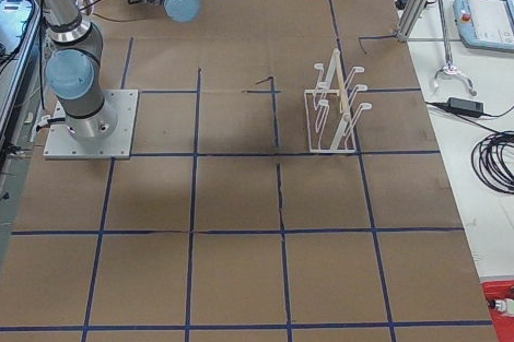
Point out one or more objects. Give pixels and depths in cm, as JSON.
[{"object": "teach pendant tablet", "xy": [482, 22], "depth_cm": 151.4}, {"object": "black power adapter", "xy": [470, 107], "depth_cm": 133.2}, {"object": "white wire cup rack", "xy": [331, 119], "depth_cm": 122.8}, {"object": "green handled reach grabber", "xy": [448, 68], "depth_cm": 141.6}, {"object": "coiled black cable", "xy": [502, 162], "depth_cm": 121.1}]
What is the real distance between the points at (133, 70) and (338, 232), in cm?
83.5
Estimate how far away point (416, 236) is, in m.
1.046
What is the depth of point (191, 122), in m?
1.238
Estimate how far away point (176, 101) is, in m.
1.280
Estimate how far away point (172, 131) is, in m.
1.222
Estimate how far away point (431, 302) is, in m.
0.967
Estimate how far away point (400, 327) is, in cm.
93.7
